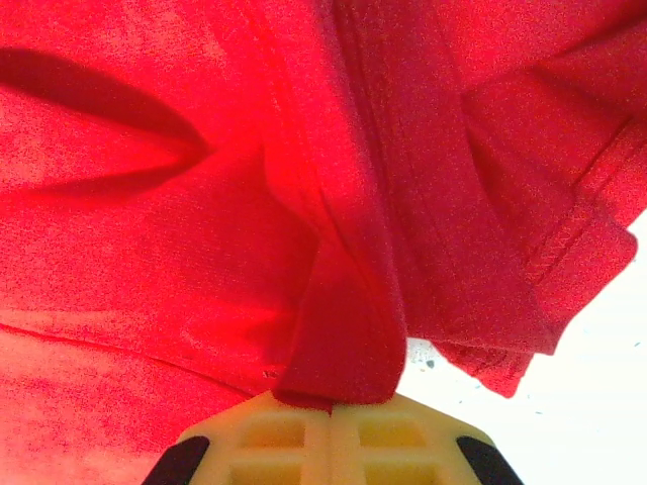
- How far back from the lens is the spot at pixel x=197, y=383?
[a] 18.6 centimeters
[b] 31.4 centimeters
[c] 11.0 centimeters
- c
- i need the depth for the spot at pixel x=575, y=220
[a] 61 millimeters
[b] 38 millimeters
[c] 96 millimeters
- c
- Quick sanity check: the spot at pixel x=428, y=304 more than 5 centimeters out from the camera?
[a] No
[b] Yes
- b
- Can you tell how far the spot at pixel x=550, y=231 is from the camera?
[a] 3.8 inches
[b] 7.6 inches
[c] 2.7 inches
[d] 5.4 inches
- a
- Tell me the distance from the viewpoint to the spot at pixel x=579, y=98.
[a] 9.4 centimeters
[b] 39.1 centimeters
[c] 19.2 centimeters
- a
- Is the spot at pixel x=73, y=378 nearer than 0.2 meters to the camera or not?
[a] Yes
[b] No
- a
